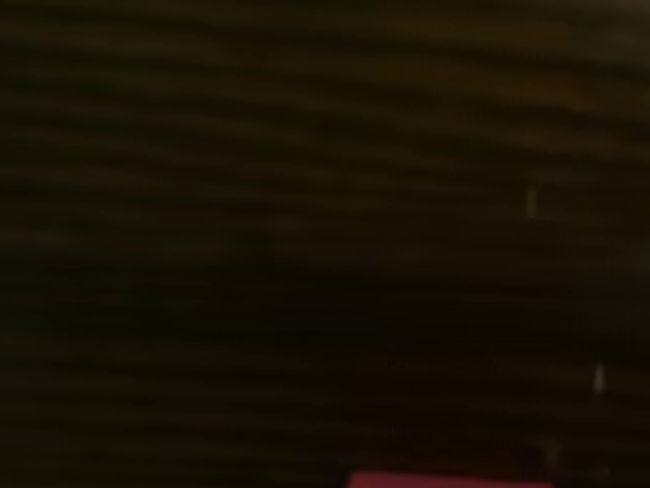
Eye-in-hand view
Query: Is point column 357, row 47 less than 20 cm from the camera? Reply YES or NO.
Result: YES
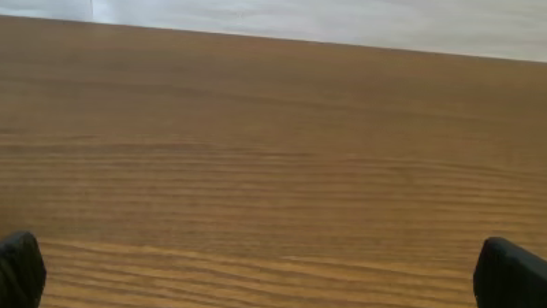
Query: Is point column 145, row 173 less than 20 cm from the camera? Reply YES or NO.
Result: NO
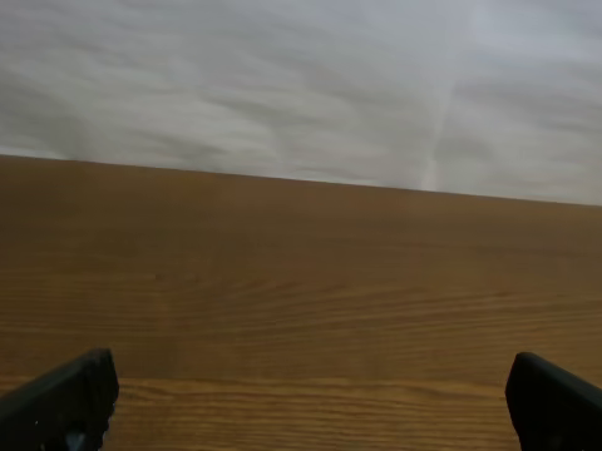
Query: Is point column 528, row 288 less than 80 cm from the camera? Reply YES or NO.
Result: YES
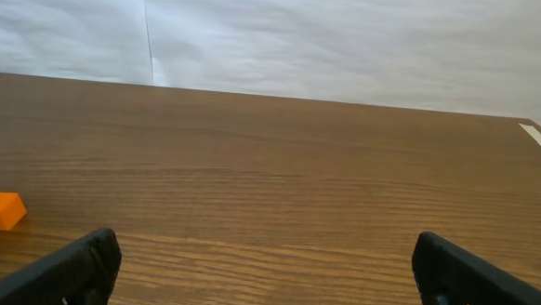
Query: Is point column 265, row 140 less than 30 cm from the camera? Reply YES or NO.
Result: NO
